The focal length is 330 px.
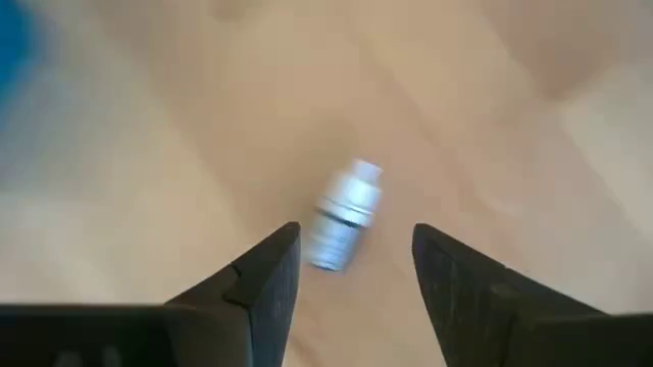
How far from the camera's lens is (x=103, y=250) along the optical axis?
147 mm

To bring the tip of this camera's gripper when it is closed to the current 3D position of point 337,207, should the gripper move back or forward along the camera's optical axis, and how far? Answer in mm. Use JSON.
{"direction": "forward", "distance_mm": 26}

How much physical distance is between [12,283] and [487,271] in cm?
20.1

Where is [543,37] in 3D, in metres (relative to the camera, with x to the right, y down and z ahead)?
(0.085, -0.057, 0.127)

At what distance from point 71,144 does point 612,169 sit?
229 millimetres

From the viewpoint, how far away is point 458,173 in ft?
0.427

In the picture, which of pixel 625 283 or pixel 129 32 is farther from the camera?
pixel 129 32

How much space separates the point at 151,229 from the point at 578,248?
6.95 inches

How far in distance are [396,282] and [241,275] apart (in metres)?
0.082

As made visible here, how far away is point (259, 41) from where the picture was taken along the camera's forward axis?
0.138 metres

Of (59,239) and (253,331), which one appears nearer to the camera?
(253,331)

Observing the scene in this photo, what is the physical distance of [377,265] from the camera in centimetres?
13.4

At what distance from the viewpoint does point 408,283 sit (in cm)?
13.2

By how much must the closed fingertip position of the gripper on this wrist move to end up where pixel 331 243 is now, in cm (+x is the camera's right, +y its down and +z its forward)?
(-0.8, 0.7, 2.6)

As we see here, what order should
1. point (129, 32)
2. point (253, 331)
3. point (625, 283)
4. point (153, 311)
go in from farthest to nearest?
1. point (129, 32)
2. point (625, 283)
3. point (253, 331)
4. point (153, 311)

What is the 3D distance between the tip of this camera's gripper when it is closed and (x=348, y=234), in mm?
26

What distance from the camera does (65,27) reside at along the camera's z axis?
0.152 meters

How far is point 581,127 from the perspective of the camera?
0.126 m

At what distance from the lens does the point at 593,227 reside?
0.126 meters

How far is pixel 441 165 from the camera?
0.131 m

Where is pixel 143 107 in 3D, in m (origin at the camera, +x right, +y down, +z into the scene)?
(-0.081, -0.033, 0.146)

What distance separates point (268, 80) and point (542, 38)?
4.33 inches

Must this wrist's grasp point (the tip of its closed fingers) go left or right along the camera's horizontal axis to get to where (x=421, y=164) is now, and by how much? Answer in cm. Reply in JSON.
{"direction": "right", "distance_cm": 2.8}

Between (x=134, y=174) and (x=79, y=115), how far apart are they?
42mm

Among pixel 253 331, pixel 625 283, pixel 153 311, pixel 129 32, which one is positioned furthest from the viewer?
pixel 129 32

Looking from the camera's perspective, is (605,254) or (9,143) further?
(9,143)

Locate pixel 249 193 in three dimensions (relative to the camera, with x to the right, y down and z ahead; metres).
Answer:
(-0.032, 0.005, 0.140)
